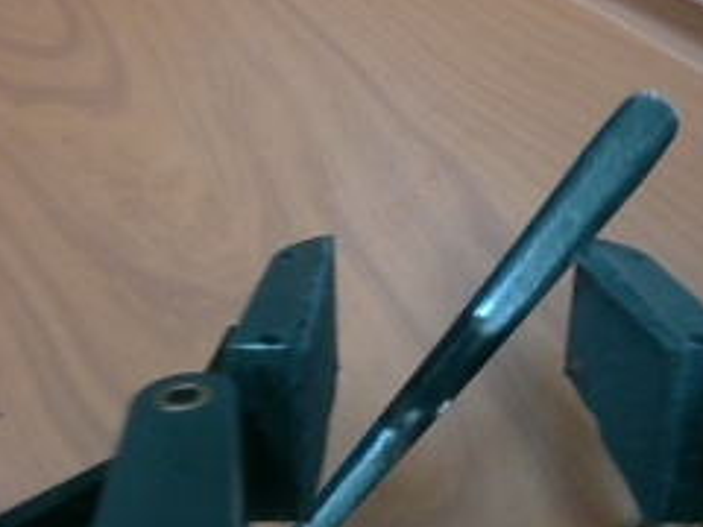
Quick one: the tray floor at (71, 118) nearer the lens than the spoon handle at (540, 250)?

No

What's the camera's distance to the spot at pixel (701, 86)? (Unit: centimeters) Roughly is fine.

Maybe 15 cm.

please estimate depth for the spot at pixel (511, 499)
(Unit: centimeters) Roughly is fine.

Maybe 12 cm.

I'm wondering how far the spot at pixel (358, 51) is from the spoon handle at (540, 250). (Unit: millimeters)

roughly 119 mm

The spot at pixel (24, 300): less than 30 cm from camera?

Yes

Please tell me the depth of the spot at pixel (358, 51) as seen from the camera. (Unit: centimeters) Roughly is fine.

Around 18 cm.

